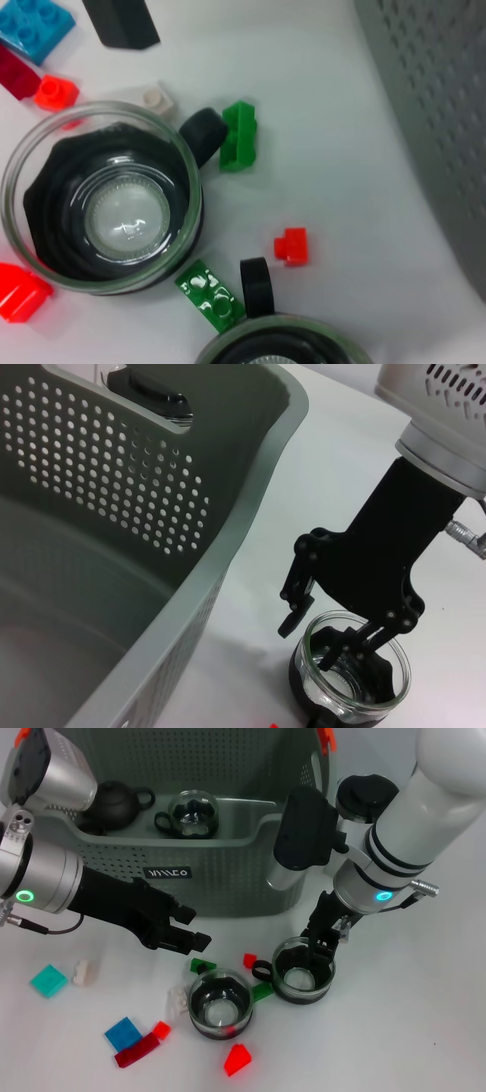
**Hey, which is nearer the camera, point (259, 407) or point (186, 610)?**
Point (186, 610)

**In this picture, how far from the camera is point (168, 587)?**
36.2 centimeters

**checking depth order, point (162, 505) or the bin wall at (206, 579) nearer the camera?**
The bin wall at (206, 579)

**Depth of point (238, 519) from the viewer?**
19.7 centimeters

